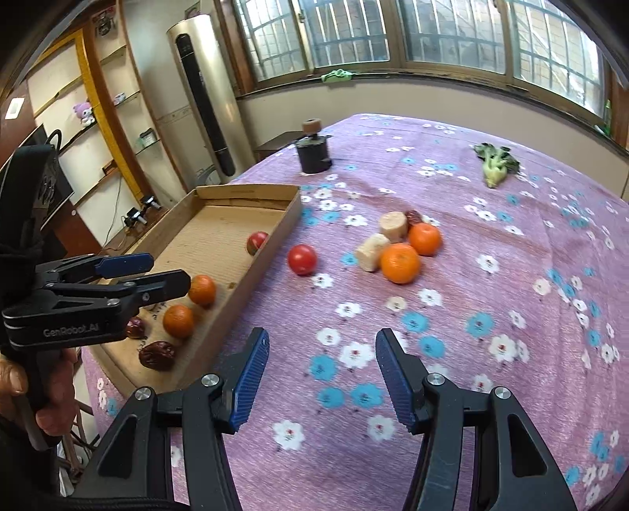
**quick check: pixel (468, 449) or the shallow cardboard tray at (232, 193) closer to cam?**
Pixel (468, 449)

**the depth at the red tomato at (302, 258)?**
9.1 inches

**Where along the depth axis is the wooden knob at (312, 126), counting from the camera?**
13.9 inches

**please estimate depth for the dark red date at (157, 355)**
7.0 inches

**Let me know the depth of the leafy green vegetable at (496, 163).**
11.6 inches

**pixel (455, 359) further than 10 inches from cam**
Nope

